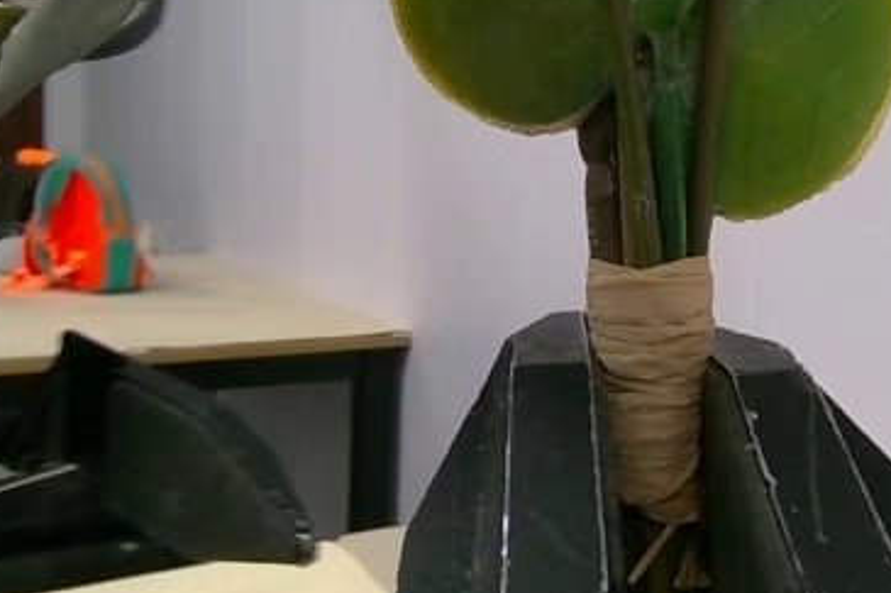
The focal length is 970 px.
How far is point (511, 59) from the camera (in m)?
0.084
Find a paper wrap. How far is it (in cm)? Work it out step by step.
Pixel: (650, 381)
Edge pixels: (649, 270), (655, 521)
Span in the image = sqrt((655 - 649)^2 + (521 - 270)^2) = 251 px
Real span: about 2.2 cm
Depth = focal length * real span / span in the image = 970 * 2.2 / 251 = 8.5 cm
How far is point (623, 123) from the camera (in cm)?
8.3
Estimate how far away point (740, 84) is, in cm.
8.6
